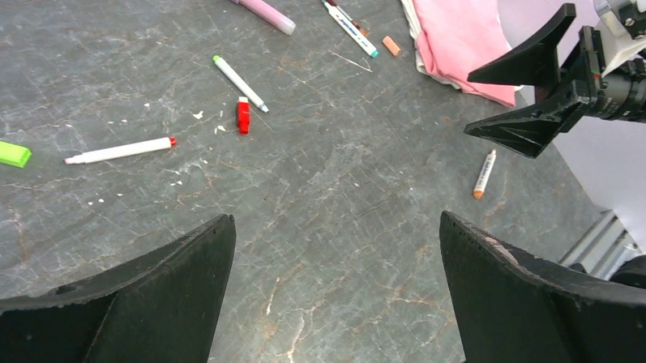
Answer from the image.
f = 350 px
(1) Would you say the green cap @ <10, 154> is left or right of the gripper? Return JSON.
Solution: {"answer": "left"}
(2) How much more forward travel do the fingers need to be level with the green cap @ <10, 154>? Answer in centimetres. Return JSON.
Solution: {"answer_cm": 9.8}
